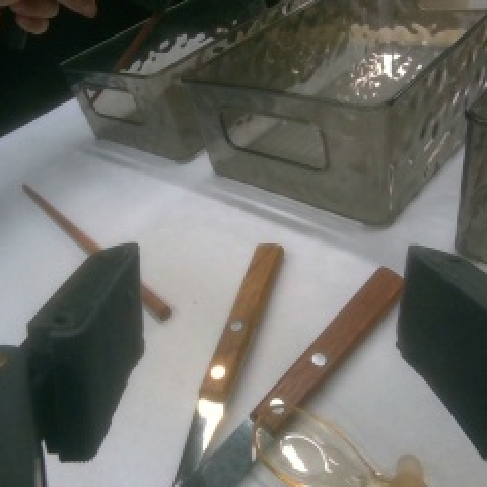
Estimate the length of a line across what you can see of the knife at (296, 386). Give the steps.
Actual span ≈ 1.3 cm
Edges: (284, 375), (308, 396)
Apparent span = √((308 - 284)² + (396 - 375)²) = 32 px
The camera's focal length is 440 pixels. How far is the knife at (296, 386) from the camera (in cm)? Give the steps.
Depth = focal length · actual span / apparent span = 440 · 1.3 / 32 = 17.9 cm
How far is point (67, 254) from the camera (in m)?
0.31
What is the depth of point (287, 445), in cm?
17.3
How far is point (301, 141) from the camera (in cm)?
33.2
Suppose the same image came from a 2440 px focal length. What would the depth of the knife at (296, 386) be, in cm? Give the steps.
Depth = focal length · actual span / apparent span = 2440 · 1.3 / 32 = 99.1 cm
